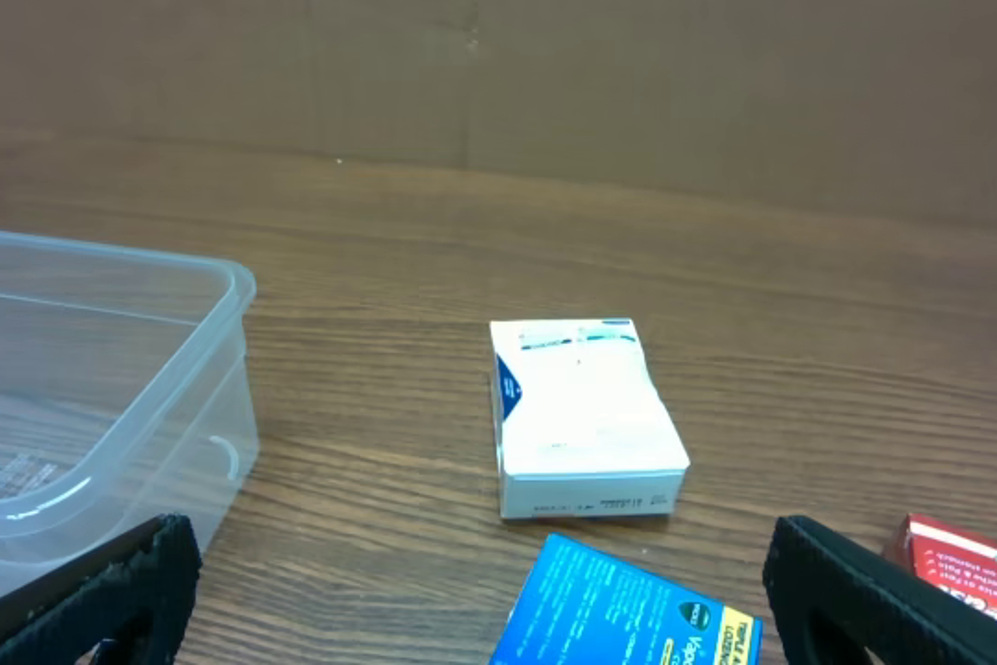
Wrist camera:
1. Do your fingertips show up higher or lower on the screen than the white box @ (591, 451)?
lower
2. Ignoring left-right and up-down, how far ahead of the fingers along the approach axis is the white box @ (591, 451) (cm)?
14.3
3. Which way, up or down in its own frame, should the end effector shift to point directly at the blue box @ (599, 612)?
down
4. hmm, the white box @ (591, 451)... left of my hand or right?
right
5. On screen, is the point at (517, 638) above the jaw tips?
no
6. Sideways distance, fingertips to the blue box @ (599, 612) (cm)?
4.4 to the right
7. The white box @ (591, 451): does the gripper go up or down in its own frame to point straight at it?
down
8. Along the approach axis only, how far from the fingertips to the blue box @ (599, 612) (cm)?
7.9
